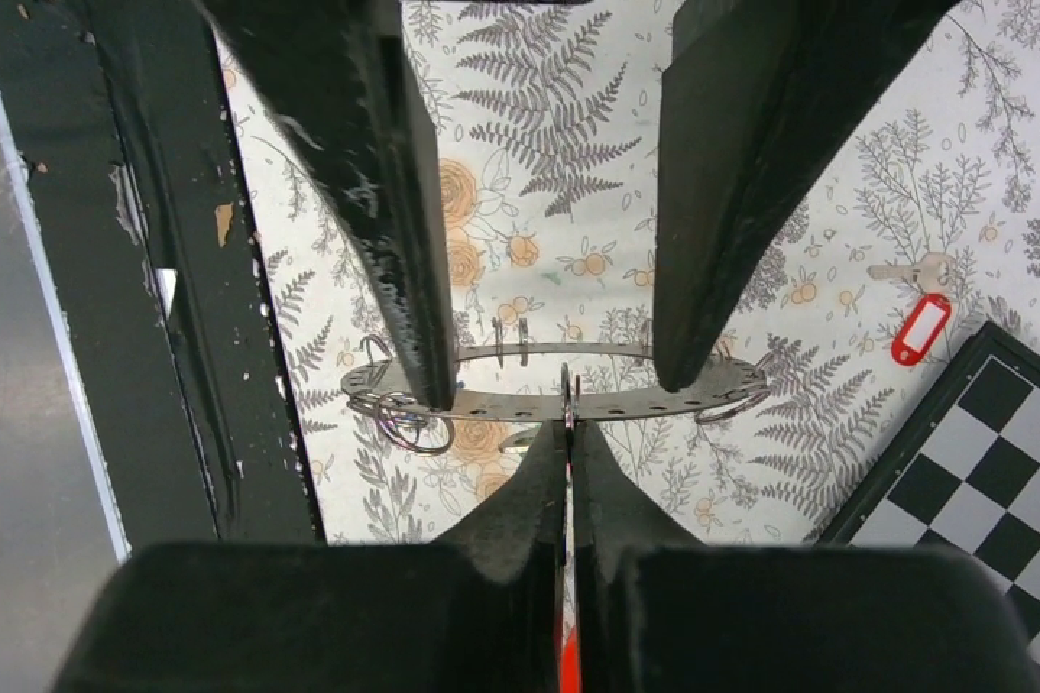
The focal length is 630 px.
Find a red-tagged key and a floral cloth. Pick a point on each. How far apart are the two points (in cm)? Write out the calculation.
Red-tagged key: pixel (922, 329), depth ≈ 39.0 cm
Floral cloth: pixel (855, 217), depth ≈ 37.9 cm
Offset in the image plane ≈ 8.2 cm
Depth offset = 39.0 − 37.9 = 1.1 cm
Total distance = √(offset in the image plane² + depth offset²) = √(8.2² + 1.1²) = 8.3 cm
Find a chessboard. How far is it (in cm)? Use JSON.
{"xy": [1026, 492], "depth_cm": 38.9}
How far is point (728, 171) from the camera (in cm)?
9.0
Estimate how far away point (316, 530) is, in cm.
40.1
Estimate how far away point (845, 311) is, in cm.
38.8
